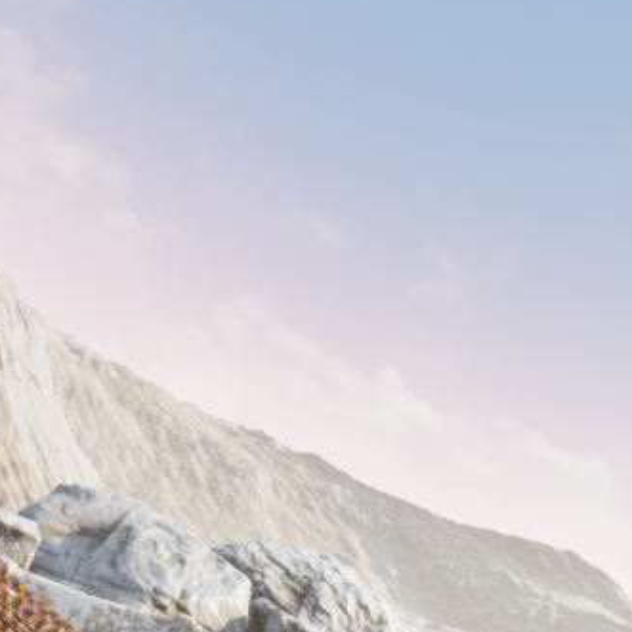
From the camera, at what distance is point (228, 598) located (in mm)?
22004

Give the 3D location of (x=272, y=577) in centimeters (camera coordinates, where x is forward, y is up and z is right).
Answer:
(2758, -1268, -214)

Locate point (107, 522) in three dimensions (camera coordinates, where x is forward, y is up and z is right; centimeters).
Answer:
(2379, -853, -856)

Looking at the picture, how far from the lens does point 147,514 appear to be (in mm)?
25993

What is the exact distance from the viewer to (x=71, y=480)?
155 ft

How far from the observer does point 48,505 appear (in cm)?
2281

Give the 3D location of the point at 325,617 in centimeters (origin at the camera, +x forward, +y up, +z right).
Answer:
(2638, -1413, 43)

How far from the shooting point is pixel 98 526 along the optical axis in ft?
76.4

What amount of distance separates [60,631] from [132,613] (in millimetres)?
8229

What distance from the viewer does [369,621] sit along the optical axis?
2891 cm

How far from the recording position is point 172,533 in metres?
25.2

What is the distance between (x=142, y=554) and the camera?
21.4 meters

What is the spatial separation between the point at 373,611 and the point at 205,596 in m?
12.9

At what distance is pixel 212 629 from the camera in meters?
20.8
